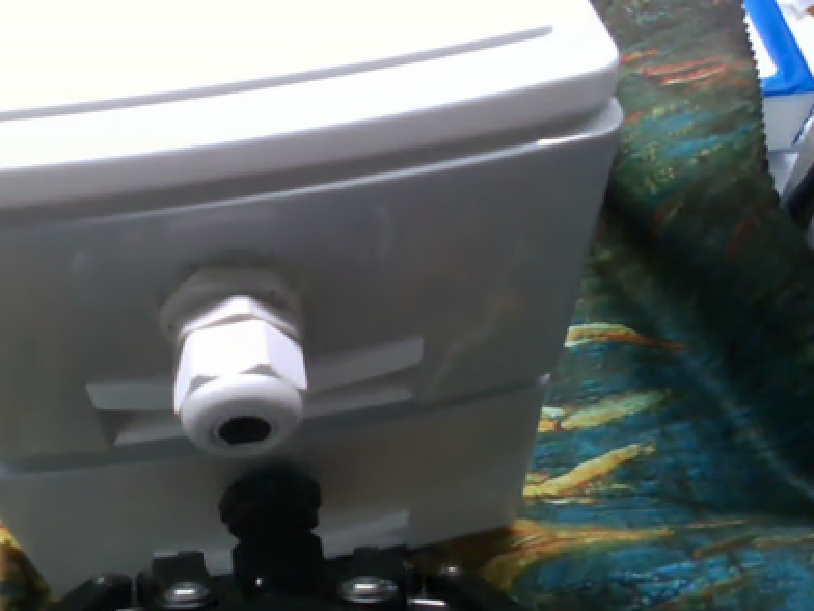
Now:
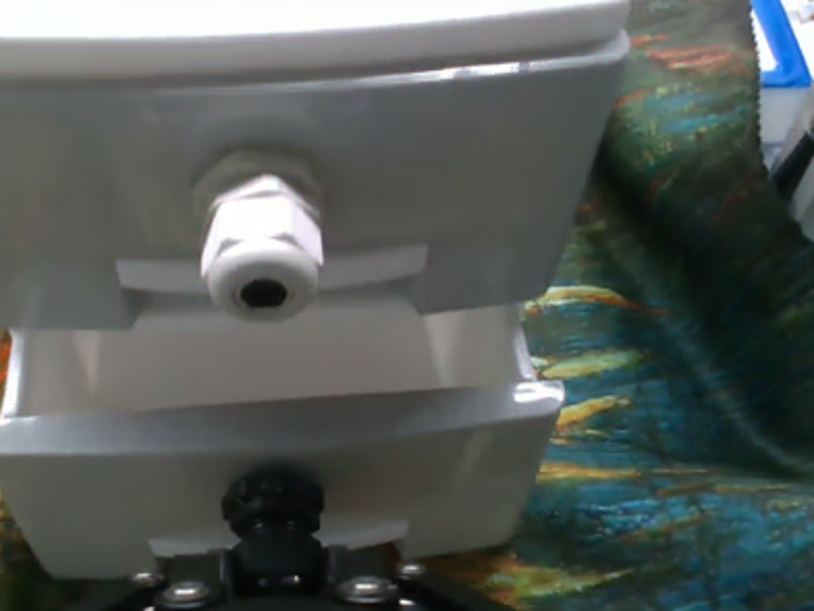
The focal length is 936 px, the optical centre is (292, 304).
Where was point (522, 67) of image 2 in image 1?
[509, 151]
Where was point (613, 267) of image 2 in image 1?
[623, 299]
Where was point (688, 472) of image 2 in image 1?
[724, 525]
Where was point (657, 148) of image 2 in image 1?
[658, 175]
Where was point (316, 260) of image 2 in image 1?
[298, 385]
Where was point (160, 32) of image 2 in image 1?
[105, 156]
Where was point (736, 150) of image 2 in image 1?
[743, 174]
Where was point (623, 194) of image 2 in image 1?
[628, 222]
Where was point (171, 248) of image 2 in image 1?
[145, 366]
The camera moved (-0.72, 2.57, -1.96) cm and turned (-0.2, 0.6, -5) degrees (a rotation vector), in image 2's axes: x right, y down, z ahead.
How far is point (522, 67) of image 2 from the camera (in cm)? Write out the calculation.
In image 1: (509, 151)
Lens distortion: small
Corrected for the turn = (509, 151) rotated by (0.2, -0.6, 5) degrees = (511, 167)
Parallax in y = 167 − 67 = 100 px
Pixels from centre = 167 − 304 = -137 px
Depth = (focal length × move down − pixels from centre × move ahead) / parallax = (936 × 2.57 − (-137) × (-1.96)) / 100 = (2405.52 − 268.52) / 100 = 2137 / 100 = 21.4 cm
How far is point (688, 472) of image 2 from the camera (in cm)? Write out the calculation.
In image 1: (724, 525)
Lens distortion: small
Corrected for the turn = (724, 525) rotated by (0.2, -0.6, 5) degrees = (691, 557)
Parallax in y = 557 − 472 = 85 px
Pixels from centre = 557 − 304 = 253 px
Depth = (focal length × move down − pixels from centre × move ahead) / parallax = (936 × 2.57 − 253 × (-1.96)) / 85 = (2405.52 − (-495.88)) / 85 = 2901.4 / 85 = 34.1 cm
